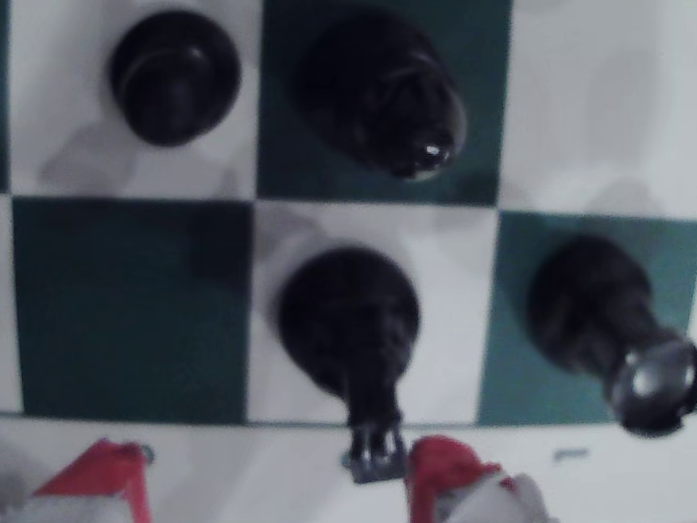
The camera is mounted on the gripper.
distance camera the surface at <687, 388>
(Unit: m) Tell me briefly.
0.123 metres.
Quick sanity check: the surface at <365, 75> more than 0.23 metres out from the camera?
No
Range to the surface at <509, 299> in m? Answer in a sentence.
The camera is 0.153 metres from the surface at <509, 299>.
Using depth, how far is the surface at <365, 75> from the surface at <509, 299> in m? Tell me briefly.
Estimated: 0.054 metres.
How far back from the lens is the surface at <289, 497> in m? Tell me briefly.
Estimated at 0.160 metres.
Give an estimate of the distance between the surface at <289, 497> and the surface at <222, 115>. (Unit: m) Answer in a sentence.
That's roughly 0.065 metres.
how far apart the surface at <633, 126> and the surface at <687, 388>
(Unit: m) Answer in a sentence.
That's roughly 0.045 metres.
